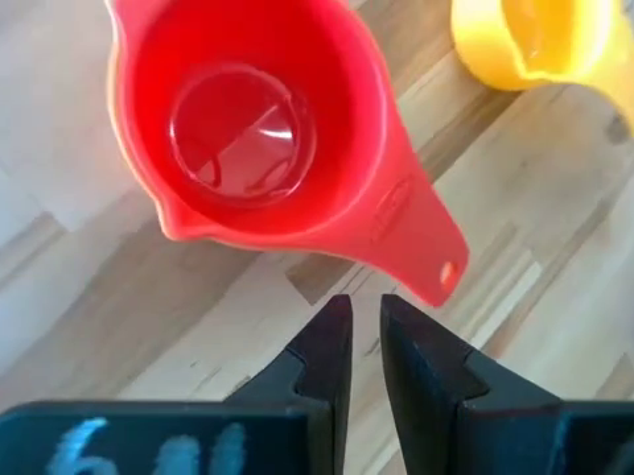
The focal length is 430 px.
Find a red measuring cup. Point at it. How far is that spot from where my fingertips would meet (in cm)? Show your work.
Where the fingertips would meet: at (370, 316), depth: about 11.0 cm
Red measuring cup: at (262, 132), depth: about 16.9 cm
Forward = object depth - fingertip depth = 16.9 - 11.0 = 5.9 cm
Right of the fingertips: about -3.7 cm
Down from the fingertips: about -6.2 cm
Straight-line distance = sqrt(forward^2 + right^2 + down^2) = sqrt(5.9^2 + (-3.7)^2 + (-6.2)^2) = 9.3 cm
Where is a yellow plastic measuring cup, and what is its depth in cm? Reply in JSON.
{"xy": [534, 44], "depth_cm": 22.7}
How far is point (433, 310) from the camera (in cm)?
21.8
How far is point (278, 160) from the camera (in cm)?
17.2
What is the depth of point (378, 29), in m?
0.196
